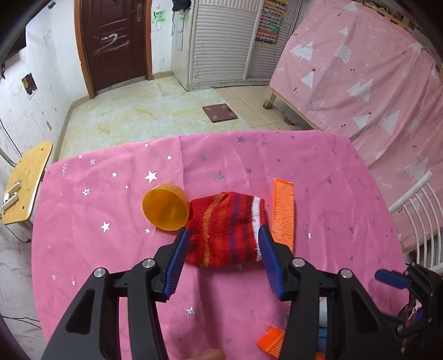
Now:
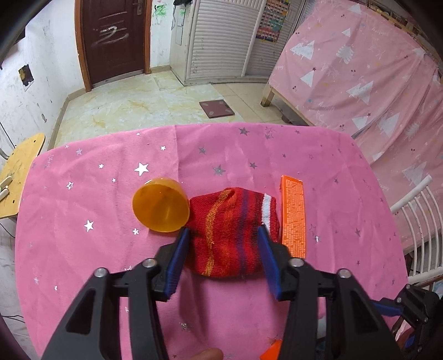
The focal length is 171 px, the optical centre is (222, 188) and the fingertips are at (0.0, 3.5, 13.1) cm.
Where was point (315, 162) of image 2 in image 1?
[309, 165]
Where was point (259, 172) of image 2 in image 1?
[255, 176]
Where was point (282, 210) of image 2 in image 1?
[272, 209]
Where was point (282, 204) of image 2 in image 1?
[273, 203]
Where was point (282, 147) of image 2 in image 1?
[277, 152]
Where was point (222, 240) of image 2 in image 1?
[216, 234]
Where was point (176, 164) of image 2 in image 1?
[181, 172]
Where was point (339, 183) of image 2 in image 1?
[333, 183]
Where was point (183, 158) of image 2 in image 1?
[187, 166]
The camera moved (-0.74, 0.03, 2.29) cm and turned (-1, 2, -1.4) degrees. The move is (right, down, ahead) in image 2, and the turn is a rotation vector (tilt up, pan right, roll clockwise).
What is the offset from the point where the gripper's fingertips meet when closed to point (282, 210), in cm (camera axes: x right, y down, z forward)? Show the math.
Same point in image 1: (272, 209)
Lens distortion: small
Without the rotation = (272, 209) rotated by (1, -2, 1.4) degrees = (265, 207)
Shift in x = 265 - 282 = -17 px
Pixels from centre = 265 - 222 = 43 px
Depth = (focal length * move right - pixels from centre * move ahead) / shift = (171 * (-0.74) - 43 * 2.29) / (-17) = (-126.54 - 98.47) / (-17) = -225.01 / (-17) = 13.2 cm
Right of the camera: about 4.9 cm
Down from the camera: about 1.8 cm
From the fingertips = (right, down, depth) - fingertips = (4.9, 1.8, 13.2) - (0.0, 3.5, 13.1) = (4.9, -1.7, 0.1) cm
Between the fingers? maybe
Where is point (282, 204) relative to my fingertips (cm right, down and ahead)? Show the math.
Same point in image 1: (273, 203)
Lens distortion: too large to triangulate
Depth by eye: about 13.8 cm
Right of the camera: about 5.1 cm
Down from the camera: about 1.3 cm
From the fingertips = (right, down, depth) - fingertips = (5.1, 1.3, 13.8) - (0.0, 3.5, 13.1) = (5.1, -2.2, 0.7) cm
Between the fingers? no
